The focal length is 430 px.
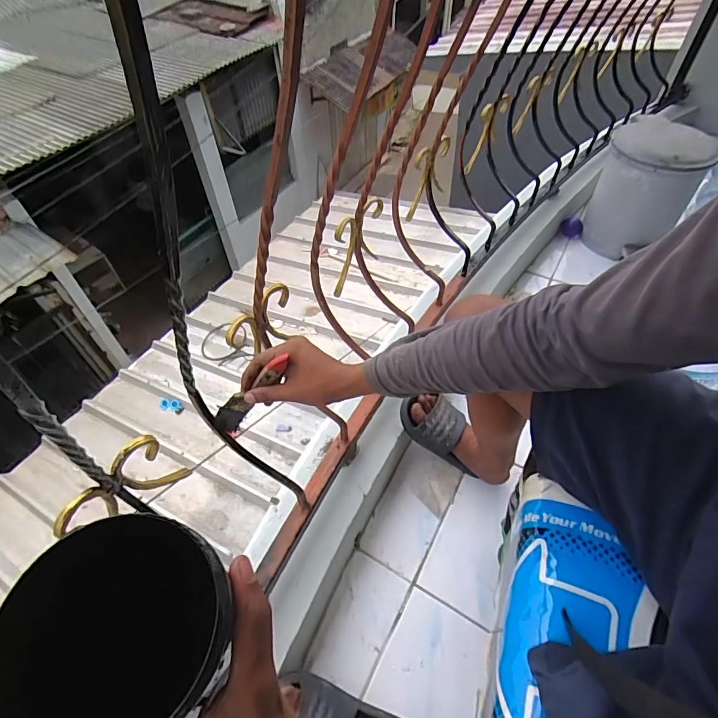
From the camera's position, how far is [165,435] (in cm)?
229.7

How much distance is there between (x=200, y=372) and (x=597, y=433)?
91.63 inches

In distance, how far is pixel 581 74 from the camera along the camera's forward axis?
1.321 metres

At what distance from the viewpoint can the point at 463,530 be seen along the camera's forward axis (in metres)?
0.833

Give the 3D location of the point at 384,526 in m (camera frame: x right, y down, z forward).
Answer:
(0.049, 0.319, 0.853)

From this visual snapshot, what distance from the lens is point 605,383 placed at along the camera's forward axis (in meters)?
0.374

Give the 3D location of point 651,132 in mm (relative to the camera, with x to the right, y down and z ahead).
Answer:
(769, -597, 1080)

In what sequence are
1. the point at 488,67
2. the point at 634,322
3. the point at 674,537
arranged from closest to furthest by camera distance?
the point at 634,322 < the point at 674,537 < the point at 488,67

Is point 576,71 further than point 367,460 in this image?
Yes

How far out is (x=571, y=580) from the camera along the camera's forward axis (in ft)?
1.552

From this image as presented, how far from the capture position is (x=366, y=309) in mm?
2652

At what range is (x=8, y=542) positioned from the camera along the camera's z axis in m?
2.104

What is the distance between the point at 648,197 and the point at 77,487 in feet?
8.890

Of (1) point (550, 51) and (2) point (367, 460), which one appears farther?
(1) point (550, 51)

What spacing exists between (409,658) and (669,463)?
540mm

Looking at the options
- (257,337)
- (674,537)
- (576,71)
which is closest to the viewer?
(674,537)

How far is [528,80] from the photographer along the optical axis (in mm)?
1064

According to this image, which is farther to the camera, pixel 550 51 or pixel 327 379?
pixel 550 51

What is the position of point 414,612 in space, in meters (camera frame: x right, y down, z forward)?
(0.094, 0.429, 0.765)

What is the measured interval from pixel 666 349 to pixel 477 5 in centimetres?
55.3

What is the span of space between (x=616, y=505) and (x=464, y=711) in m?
0.453

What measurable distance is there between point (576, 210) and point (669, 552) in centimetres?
123.9

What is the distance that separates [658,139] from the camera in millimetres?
1062
